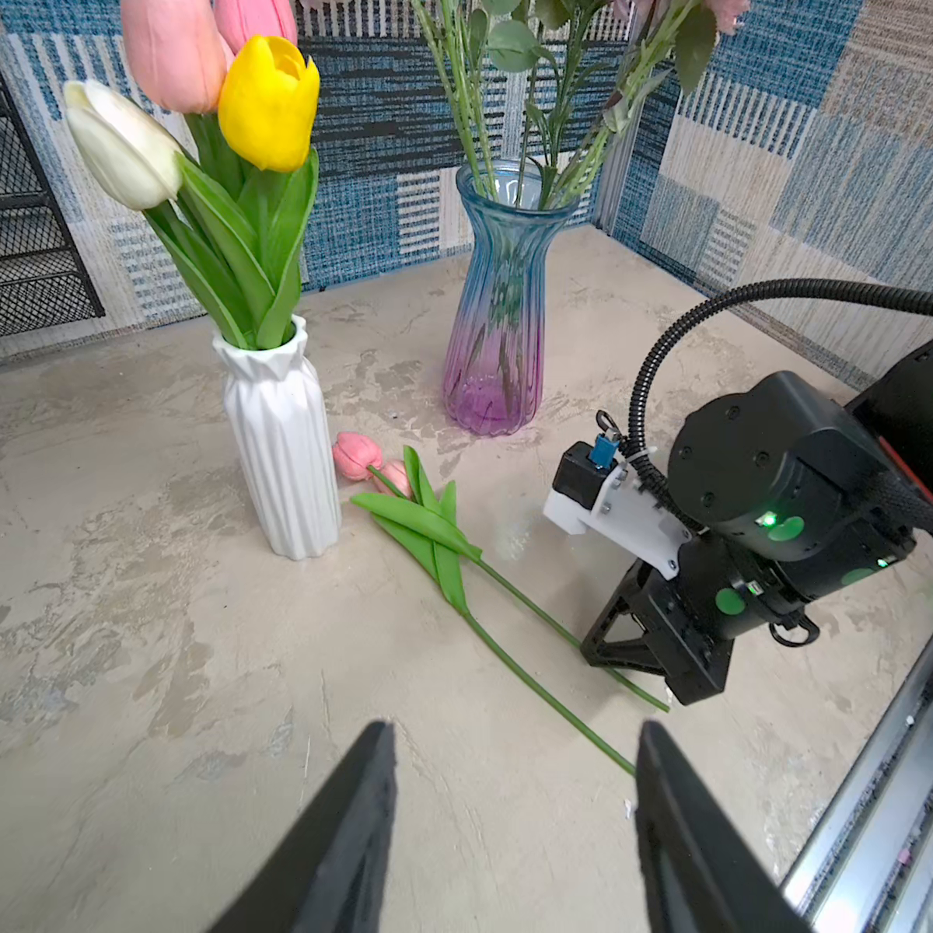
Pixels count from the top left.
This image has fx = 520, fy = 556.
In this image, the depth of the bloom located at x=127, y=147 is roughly 19 centimetres.
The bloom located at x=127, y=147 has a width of 3 centimetres.
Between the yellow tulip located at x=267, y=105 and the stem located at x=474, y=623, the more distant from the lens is the stem.
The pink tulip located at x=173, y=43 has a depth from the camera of 19 centimetres.
